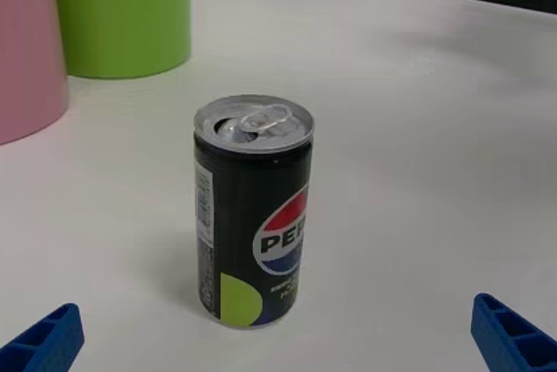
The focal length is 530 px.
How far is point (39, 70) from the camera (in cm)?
39.9
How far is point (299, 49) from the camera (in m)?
0.61
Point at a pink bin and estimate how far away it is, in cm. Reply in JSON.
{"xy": [11, 49], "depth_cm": 37.0}
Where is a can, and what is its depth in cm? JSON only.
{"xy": [253, 171], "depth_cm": 21.2}
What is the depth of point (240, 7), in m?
0.73
